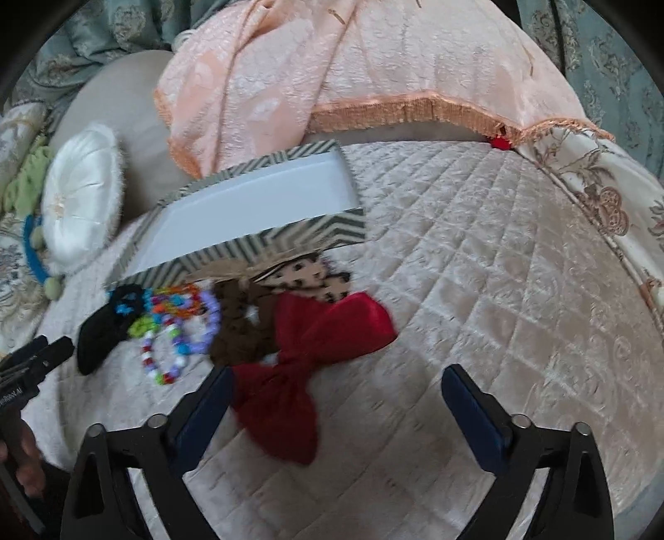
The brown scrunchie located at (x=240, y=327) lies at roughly 0.161 metres from the camera.
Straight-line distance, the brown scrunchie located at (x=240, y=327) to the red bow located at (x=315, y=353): 0.057 metres.
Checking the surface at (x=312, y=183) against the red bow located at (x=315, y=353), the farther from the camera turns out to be the surface at (x=312, y=183).
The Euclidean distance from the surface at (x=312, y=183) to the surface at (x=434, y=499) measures 0.352 metres.
